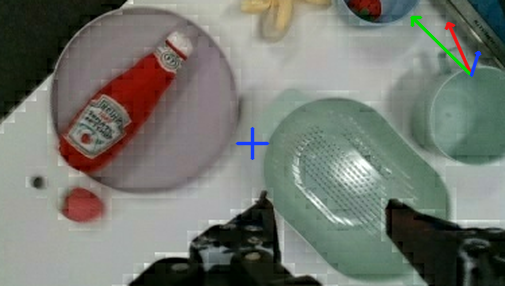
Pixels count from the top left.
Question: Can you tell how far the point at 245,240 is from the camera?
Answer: 12.3cm

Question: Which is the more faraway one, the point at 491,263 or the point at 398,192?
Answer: the point at 398,192

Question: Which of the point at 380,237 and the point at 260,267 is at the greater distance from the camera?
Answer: the point at 380,237

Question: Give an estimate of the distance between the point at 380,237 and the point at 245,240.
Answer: 48.0cm

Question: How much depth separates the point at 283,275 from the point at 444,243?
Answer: 3.2cm

